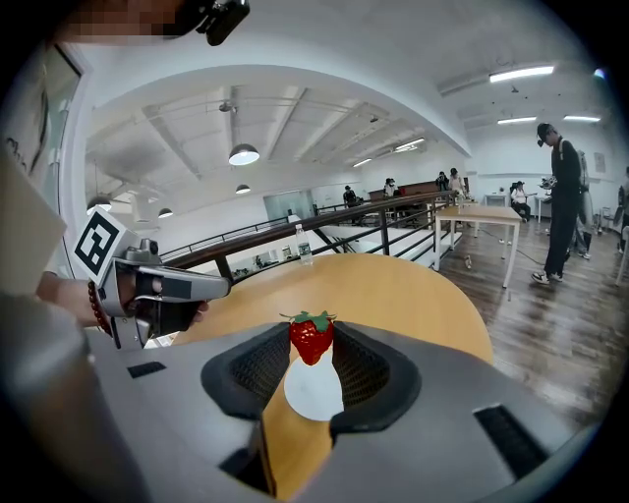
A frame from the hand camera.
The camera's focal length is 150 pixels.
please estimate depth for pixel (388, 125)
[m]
The distance between the lens and pixel (388, 125) is 3.49 m.
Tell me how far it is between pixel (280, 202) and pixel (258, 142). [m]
The distance separating pixel (280, 202) and pixel (258, 142) is roughly 2.42 m.
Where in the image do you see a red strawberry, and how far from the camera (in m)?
(312, 337), 0.10 m
